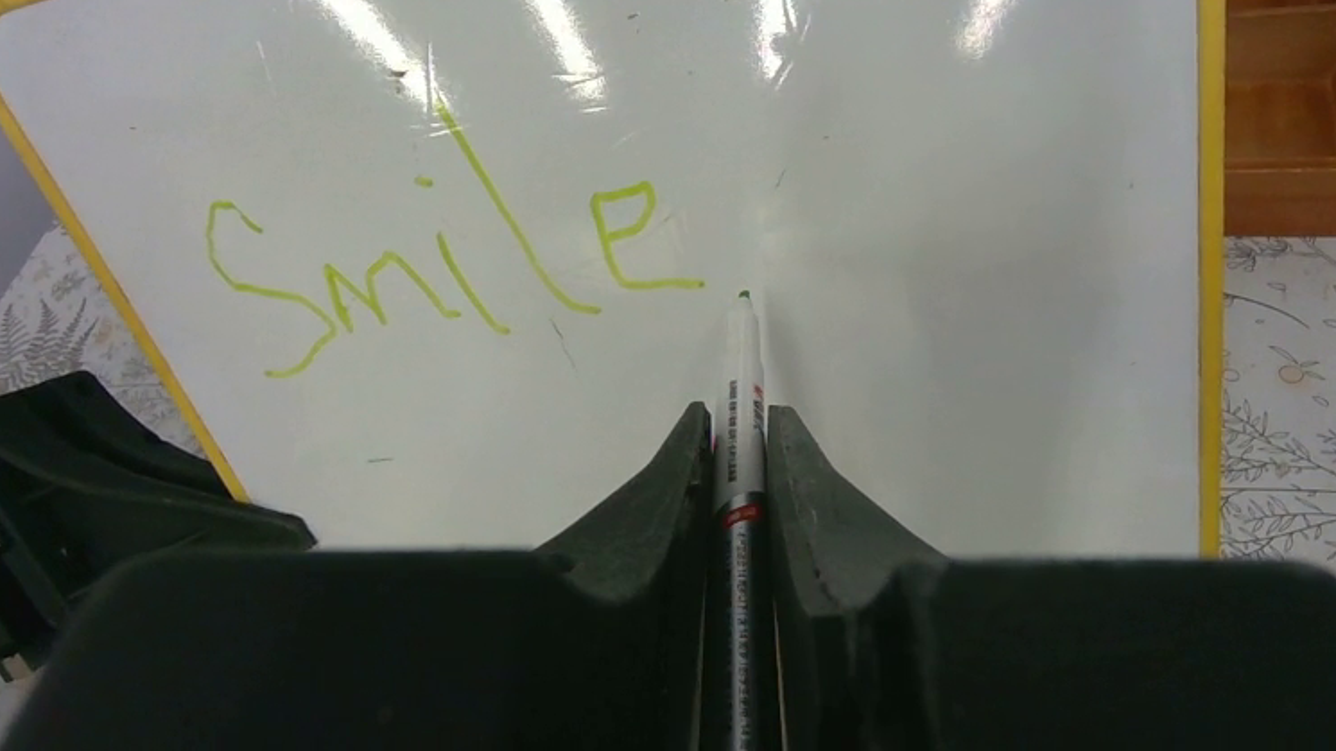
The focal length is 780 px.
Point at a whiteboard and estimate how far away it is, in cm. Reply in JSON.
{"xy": [563, 113], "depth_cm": 21.4}
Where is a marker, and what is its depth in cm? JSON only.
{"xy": [737, 716], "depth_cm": 8.9}
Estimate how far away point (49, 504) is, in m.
0.280
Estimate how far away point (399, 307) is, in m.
0.251
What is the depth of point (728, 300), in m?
0.232
